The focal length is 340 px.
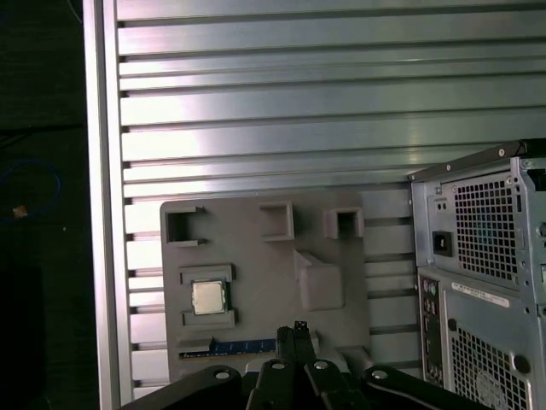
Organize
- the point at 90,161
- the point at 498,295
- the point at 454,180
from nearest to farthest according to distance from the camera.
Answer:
1. the point at 498,295
2. the point at 454,180
3. the point at 90,161

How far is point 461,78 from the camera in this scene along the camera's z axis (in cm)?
38.3

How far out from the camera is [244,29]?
1.241ft

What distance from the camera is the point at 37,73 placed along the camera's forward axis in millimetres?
1226

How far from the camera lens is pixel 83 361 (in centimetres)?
118.8

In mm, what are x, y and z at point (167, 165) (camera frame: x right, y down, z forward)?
(-117, -48, 373)

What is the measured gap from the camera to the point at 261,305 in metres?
0.363

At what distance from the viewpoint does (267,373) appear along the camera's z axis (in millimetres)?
101

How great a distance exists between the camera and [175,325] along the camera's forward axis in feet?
1.178

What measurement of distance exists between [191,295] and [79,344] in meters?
1.106

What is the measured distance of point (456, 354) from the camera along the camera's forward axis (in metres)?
0.294

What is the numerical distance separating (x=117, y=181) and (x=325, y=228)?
234 mm

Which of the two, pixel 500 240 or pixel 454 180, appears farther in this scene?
pixel 454 180

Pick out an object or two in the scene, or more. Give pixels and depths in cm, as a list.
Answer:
- cpu [207, 298]: 34.8 cm
- tray [257, 248]: 36.4 cm

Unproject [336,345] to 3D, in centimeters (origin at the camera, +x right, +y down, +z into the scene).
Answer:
(6.8, 14.8, 36.3)

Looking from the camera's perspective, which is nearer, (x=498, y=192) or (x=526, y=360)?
(x=526, y=360)

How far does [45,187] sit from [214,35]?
113.3 cm

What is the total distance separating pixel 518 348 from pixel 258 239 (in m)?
0.237
